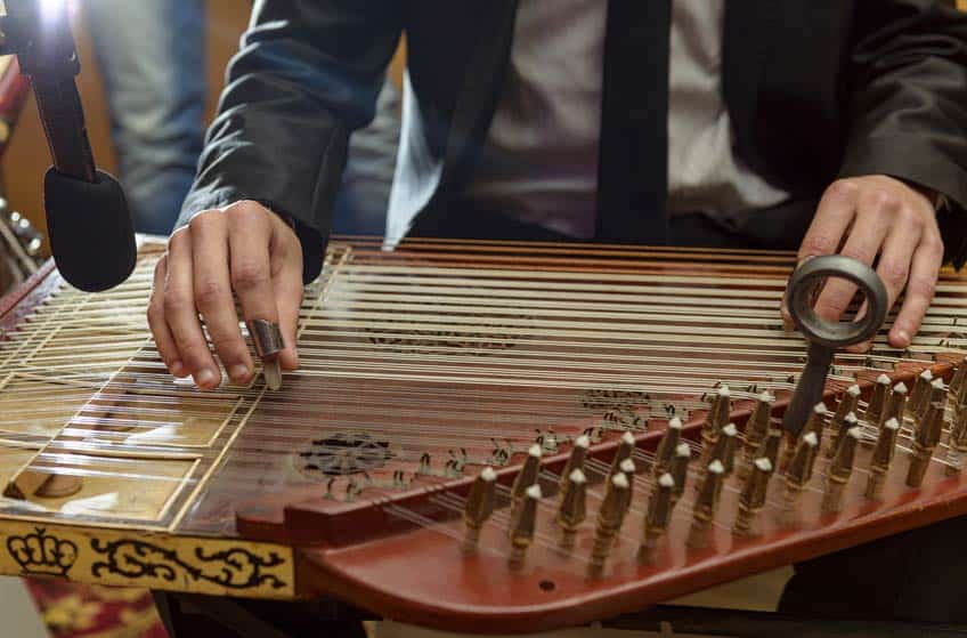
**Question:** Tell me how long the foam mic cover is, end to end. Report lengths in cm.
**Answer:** about 7.3 cm

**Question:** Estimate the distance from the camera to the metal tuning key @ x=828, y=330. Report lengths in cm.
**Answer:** about 72.8 cm

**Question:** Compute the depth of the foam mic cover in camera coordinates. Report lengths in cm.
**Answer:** about 78.0 cm

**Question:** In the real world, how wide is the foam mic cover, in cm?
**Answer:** about 4.6 cm

